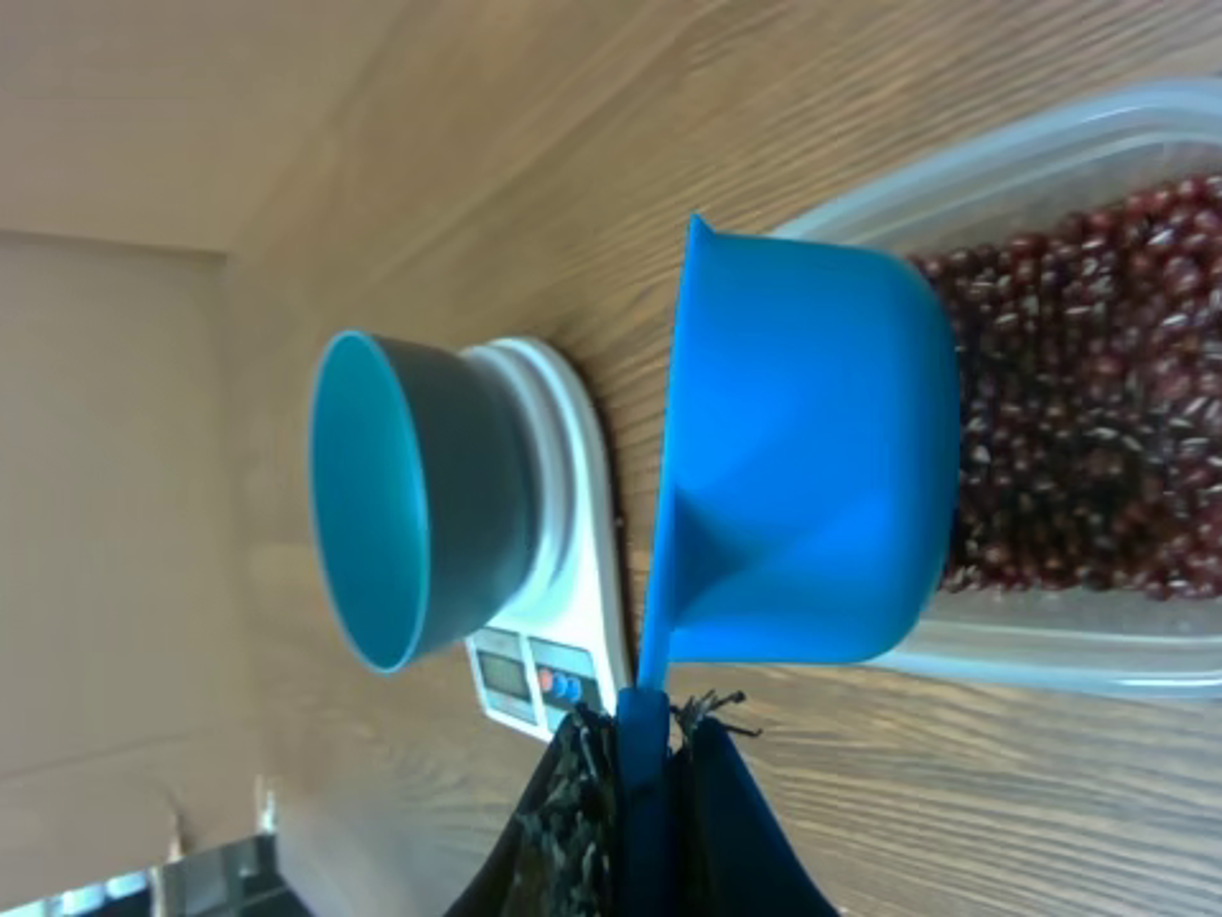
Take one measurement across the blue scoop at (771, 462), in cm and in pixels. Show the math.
Real span ≈ 4.4 cm
Edges: (666, 452), (955, 481)
Apparent span = √((955 - 666)² + (481 - 452)²) = 290 px
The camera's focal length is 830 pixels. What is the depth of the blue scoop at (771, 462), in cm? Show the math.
Distance from the camera = focal length · real span / apparent span = 830 · 4.4 / 290 = 12.6 cm
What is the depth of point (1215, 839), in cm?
21.2
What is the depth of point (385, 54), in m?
0.61
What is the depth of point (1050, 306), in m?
0.20
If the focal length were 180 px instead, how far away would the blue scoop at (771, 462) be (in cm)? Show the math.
Distance from the camera = focal length · real span / apparent span = 180 · 4.4 / 290 = 2.7 cm
